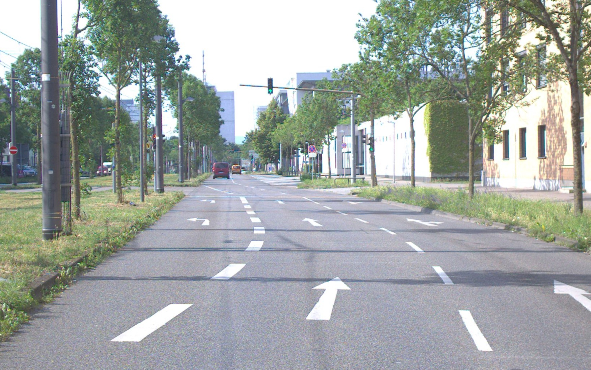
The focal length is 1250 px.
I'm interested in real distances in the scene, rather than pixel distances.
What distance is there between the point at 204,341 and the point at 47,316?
8.53ft

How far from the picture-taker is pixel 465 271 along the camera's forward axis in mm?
19187

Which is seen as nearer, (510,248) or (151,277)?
(151,277)

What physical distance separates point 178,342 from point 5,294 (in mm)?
3054

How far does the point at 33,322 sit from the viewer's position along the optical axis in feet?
39.6

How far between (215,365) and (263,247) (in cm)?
1422

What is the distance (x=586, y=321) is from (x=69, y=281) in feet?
21.4

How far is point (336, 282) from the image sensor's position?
17.1 meters

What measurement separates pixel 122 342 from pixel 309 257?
1060cm

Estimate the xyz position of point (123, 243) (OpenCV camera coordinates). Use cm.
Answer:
(-312, 106, 2268)

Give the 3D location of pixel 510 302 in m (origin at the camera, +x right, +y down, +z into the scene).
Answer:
(2.55, 1.39, 14.88)

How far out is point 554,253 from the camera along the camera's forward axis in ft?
76.2

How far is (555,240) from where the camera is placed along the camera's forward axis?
26330mm

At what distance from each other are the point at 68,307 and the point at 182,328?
222 cm

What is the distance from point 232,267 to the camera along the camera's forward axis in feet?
63.4

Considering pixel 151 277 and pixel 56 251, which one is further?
pixel 56 251

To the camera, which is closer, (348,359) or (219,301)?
(348,359)

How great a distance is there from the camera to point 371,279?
17.8 m

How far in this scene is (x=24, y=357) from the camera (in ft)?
33.5

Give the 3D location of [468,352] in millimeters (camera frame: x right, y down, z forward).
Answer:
(1484, 1420, 10703)

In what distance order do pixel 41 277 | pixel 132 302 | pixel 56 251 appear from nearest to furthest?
pixel 132 302 → pixel 41 277 → pixel 56 251

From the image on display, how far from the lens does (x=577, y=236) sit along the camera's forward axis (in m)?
25.4

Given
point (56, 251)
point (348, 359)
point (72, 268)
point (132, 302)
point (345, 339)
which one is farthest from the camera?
point (56, 251)
